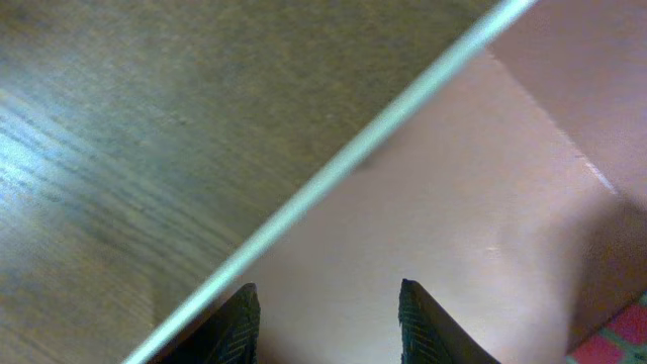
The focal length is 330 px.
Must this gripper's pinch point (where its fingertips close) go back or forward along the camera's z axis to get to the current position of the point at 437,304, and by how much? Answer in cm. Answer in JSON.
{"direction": "back", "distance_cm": 1.7}

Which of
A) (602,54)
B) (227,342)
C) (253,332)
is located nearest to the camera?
(227,342)

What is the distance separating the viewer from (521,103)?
0.134 metres

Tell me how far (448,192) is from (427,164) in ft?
0.049

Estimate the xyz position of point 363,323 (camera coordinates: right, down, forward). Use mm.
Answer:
(19, 63, 144)

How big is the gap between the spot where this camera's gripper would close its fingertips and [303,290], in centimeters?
5.1

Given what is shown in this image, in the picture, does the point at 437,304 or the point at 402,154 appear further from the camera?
the point at 402,154

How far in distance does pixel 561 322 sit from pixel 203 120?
17.7 centimetres

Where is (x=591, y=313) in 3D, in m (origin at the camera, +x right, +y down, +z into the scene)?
(0.116, 0.057, 0.139)

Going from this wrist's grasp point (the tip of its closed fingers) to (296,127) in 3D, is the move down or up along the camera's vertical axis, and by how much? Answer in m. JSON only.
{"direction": "up", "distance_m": 0.057}

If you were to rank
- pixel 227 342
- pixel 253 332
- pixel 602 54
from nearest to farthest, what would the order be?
pixel 227 342 < pixel 253 332 < pixel 602 54

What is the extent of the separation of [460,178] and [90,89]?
164mm

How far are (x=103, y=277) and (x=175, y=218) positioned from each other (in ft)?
0.145

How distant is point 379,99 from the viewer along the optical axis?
137 millimetres

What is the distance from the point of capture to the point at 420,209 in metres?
0.139

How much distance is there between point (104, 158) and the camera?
14.4cm

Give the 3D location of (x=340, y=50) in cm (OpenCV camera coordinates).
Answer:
(0.8, -5.5, 13.7)

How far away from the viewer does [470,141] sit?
13.6cm

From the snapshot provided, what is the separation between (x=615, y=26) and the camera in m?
0.132

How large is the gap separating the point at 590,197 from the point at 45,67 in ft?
0.785

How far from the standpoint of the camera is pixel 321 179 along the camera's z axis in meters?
0.140

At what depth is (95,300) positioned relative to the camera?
0.489 ft

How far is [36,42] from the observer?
0.141 metres

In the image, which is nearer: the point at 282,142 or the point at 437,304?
the point at 437,304

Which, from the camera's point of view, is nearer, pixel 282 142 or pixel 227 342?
pixel 227 342

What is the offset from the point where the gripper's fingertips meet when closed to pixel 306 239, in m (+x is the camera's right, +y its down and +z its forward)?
(-0.006, -0.010, 0.047)

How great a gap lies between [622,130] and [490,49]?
64mm
